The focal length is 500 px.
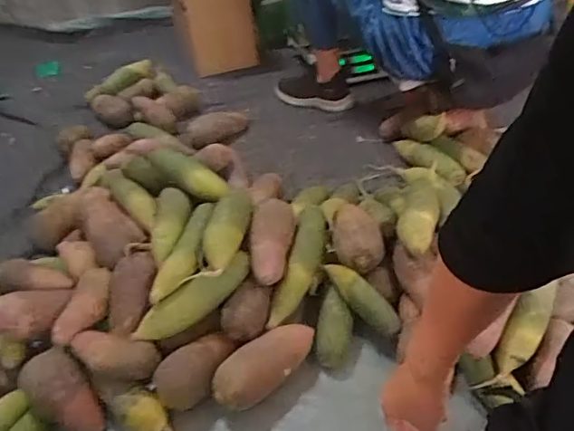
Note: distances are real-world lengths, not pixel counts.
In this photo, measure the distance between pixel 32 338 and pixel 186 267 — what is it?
28.1cm

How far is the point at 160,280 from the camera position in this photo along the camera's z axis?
75.3cm

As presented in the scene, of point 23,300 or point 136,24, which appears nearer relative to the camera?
point 23,300

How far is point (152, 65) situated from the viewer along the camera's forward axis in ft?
5.206

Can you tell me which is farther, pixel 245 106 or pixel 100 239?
pixel 245 106

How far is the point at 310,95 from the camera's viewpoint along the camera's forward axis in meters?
1.508

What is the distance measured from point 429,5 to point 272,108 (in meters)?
0.616

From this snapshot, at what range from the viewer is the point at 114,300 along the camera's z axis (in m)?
0.806

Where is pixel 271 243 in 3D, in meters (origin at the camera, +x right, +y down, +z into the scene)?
(-0.026, 0.045, 0.821)

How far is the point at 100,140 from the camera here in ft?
4.150

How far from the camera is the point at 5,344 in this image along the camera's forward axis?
0.800m

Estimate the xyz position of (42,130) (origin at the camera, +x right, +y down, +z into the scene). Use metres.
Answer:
(-0.724, -0.250, 1.489)

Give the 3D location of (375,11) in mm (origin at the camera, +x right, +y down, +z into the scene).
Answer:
(195, -450, 1111)

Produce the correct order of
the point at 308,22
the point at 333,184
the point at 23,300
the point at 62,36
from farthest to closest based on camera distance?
the point at 62,36 > the point at 308,22 > the point at 333,184 > the point at 23,300

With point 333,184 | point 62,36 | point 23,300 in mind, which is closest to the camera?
point 23,300

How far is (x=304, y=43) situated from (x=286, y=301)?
1000 mm

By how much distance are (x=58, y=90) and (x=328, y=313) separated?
127.4 centimetres

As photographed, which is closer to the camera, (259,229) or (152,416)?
(152,416)

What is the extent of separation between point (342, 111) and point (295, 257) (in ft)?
2.331

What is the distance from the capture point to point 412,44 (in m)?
1.038

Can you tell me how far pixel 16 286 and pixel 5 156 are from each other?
745mm

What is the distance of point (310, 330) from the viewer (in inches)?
30.95

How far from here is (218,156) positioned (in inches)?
42.28
